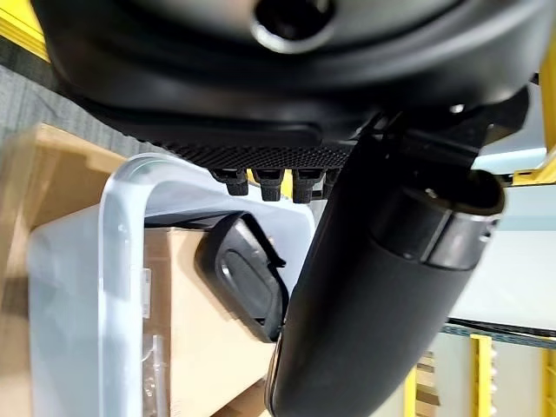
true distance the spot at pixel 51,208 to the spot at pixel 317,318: 50.2 centimeters
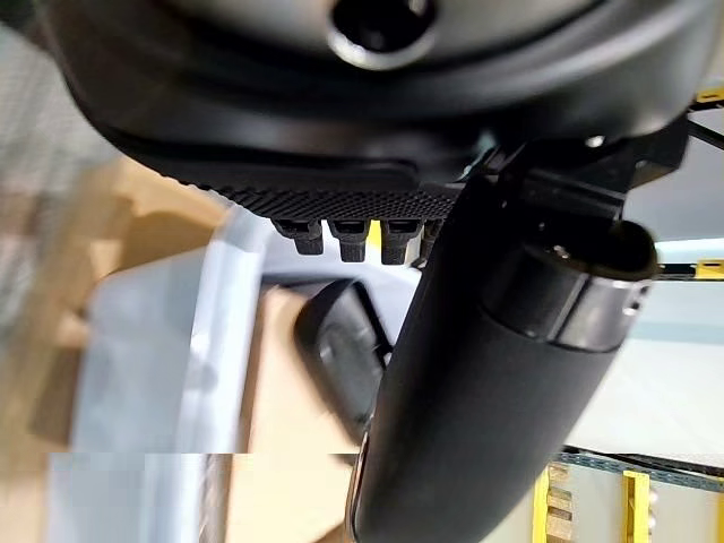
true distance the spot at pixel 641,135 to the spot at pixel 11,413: 56.8 centimeters
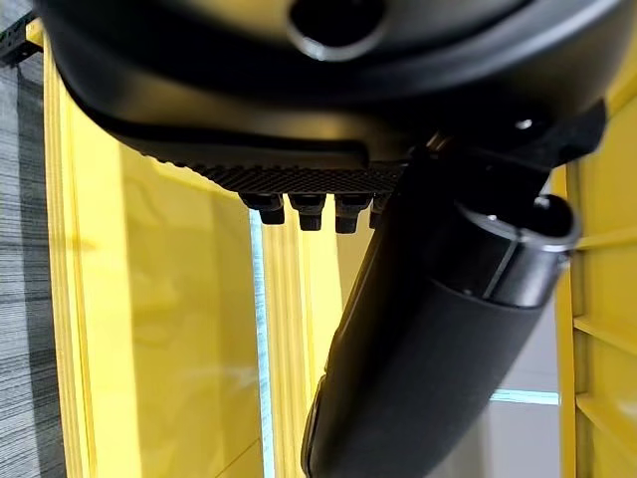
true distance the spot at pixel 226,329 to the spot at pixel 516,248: 77.7 centimeters
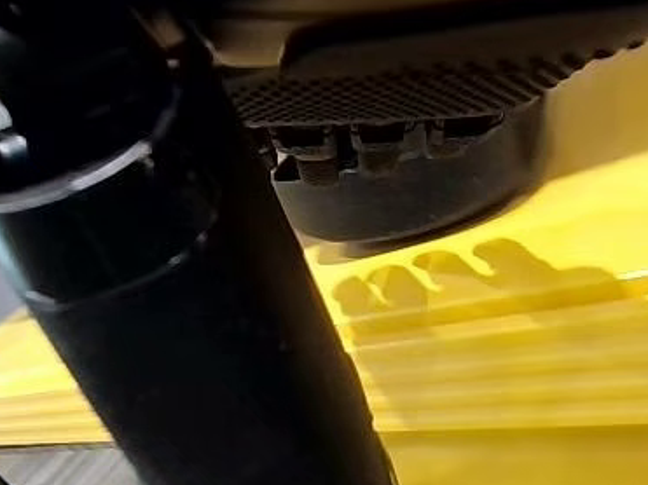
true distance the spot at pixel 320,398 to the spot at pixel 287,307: 1.3 centimeters
